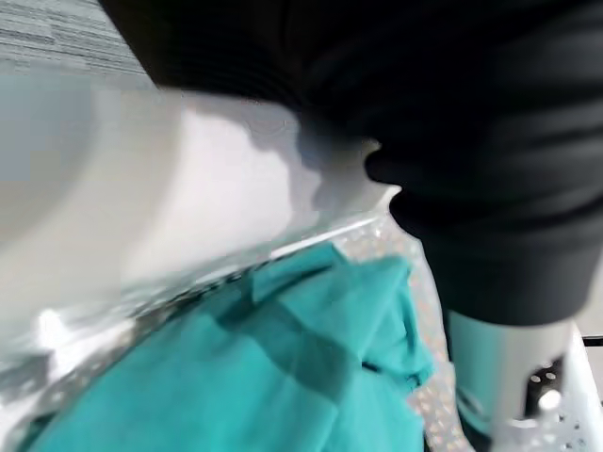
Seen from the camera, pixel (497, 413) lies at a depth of 2.6 in.
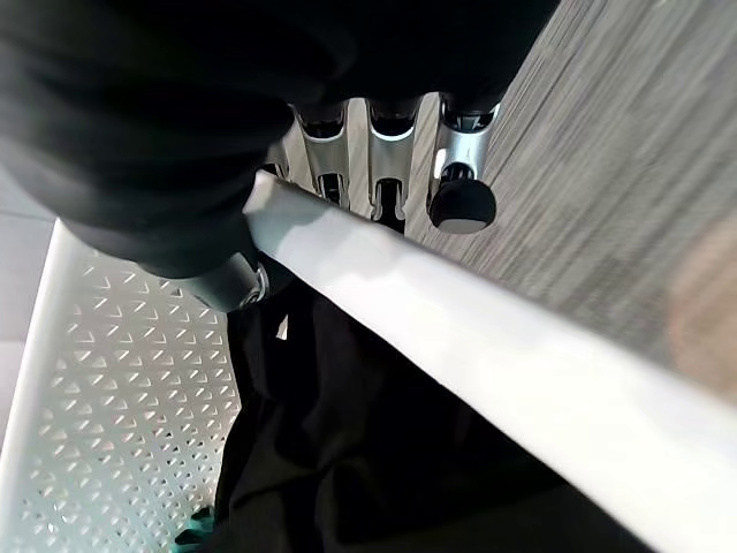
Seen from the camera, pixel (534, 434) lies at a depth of 2.7 in.
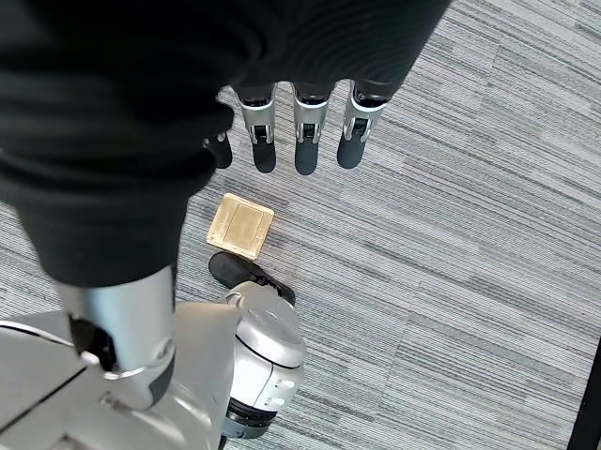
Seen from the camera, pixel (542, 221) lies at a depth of 25.0 in.
